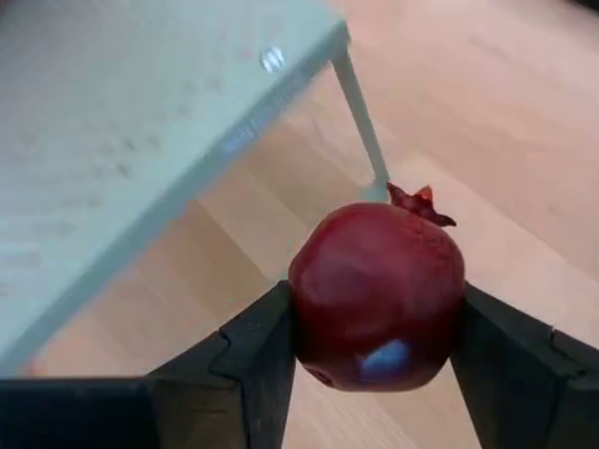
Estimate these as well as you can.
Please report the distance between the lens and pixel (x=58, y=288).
15.0cm
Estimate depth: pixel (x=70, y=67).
19.0cm
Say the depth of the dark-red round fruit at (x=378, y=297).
8.4cm
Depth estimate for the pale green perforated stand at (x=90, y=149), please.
16.8cm
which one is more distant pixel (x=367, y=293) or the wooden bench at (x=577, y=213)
The wooden bench at (x=577, y=213)
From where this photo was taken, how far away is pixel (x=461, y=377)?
8.8cm
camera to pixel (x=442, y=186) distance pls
26.6cm
